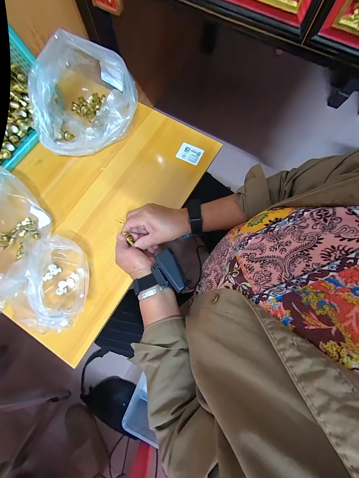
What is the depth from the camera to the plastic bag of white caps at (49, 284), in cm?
34.3
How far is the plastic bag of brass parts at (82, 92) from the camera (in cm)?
42.4
